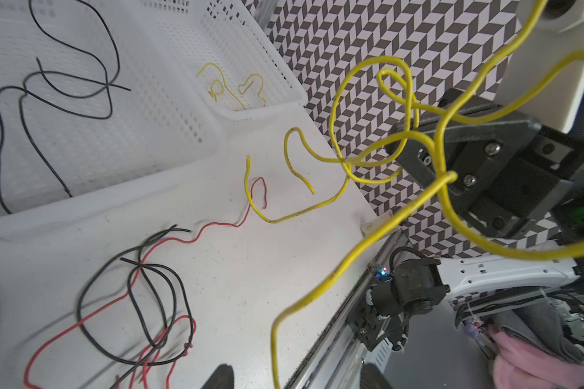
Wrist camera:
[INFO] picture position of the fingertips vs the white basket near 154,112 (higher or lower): Lower.
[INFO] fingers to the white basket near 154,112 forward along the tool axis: 343 millimeters.
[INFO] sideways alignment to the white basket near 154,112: Left: 195 millimeters.
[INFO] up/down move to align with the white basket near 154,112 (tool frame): Up: 68 millimeters.
